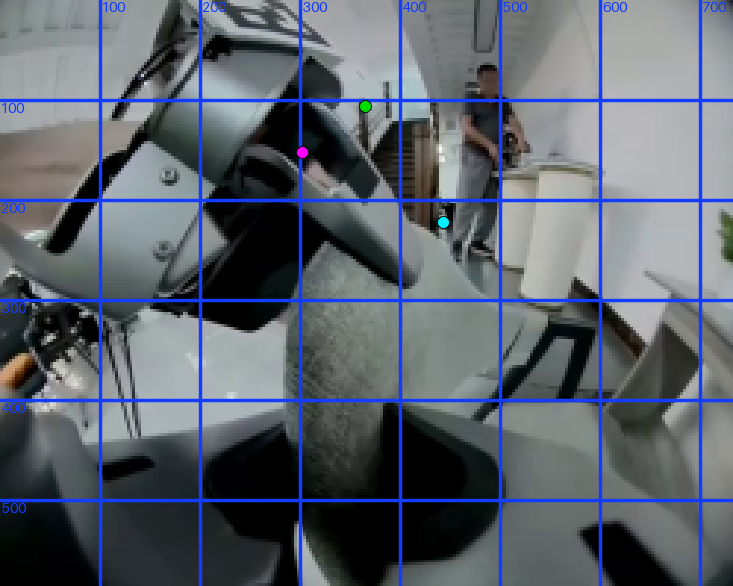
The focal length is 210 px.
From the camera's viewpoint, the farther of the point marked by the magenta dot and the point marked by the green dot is the point marked by the green dot.
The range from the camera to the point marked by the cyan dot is 4.37 meters.
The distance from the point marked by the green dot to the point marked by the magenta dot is 5.08 meters.
